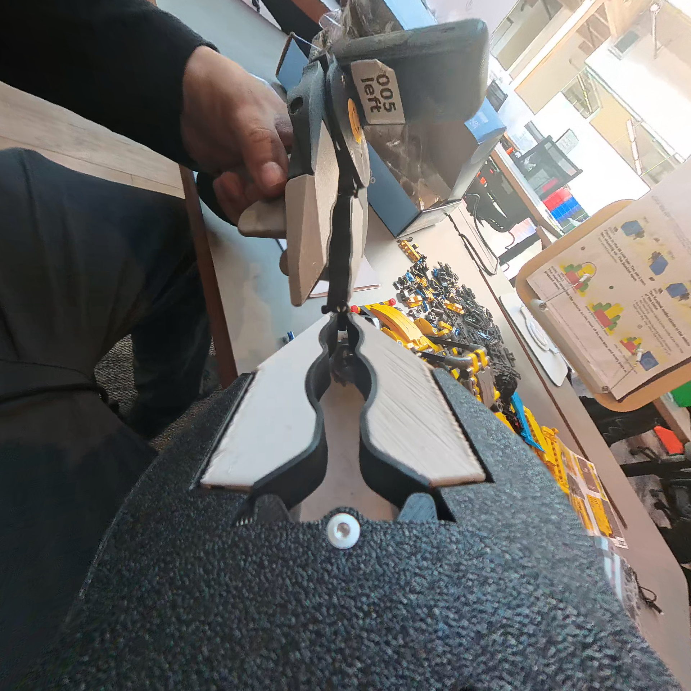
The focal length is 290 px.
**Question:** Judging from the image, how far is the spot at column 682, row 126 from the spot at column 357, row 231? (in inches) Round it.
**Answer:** Roughly 244 in

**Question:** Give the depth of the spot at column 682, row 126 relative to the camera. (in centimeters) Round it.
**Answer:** Roughly 371 cm

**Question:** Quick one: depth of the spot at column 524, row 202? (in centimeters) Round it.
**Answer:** Roughly 174 cm

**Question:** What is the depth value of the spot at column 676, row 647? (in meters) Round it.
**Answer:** Roughly 0.40 m

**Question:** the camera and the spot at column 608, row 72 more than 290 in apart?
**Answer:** No

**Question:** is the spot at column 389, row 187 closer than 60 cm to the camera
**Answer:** Yes

